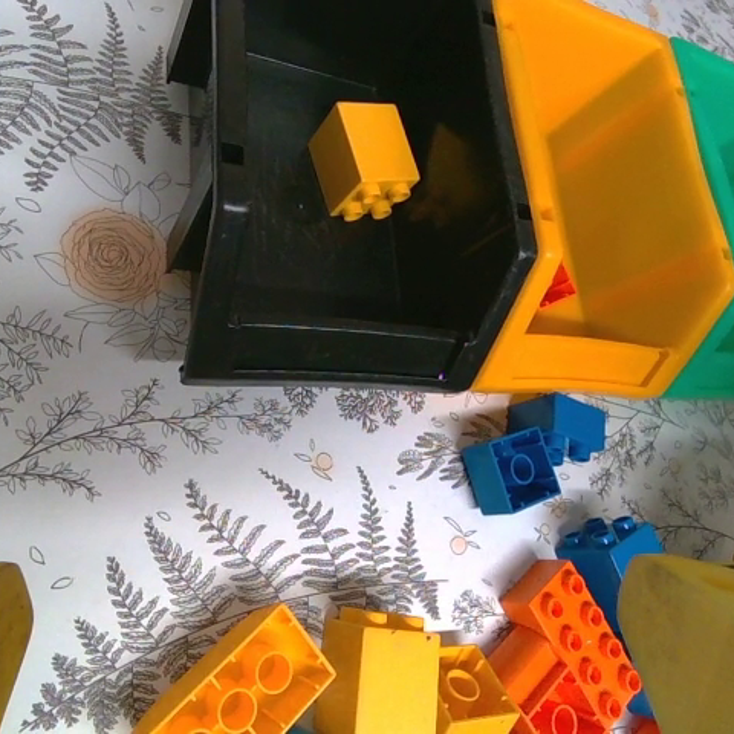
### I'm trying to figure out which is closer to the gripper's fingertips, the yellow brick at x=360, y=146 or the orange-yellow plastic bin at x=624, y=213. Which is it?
yellow brick

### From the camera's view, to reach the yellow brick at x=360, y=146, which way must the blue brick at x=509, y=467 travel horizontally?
left

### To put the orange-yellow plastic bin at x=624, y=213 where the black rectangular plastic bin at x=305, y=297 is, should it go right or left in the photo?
left

